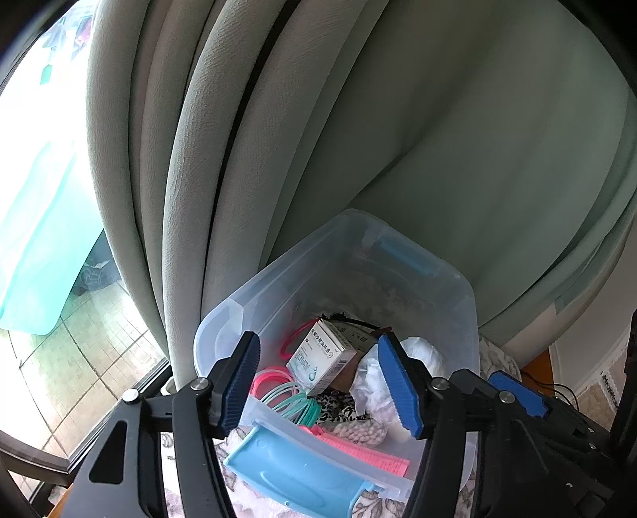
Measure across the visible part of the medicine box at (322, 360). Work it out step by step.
Physical size ≈ 5.1 cm
Endpoints: (301, 342), (338, 375)
Size in pixels = √((338 - 301)² + (375 - 342)²) = 50 px
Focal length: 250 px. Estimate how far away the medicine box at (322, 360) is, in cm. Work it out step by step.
Depth = focal length · physical size / size in pixels = 250 · 5.1 / 50 = 25.5 cm
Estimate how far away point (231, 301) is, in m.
0.155
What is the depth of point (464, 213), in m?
0.340
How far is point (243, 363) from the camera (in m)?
0.093
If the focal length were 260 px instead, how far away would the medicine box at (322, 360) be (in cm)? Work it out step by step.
Depth = focal length · physical size / size in pixels = 260 · 5.1 / 50 = 26.5 cm
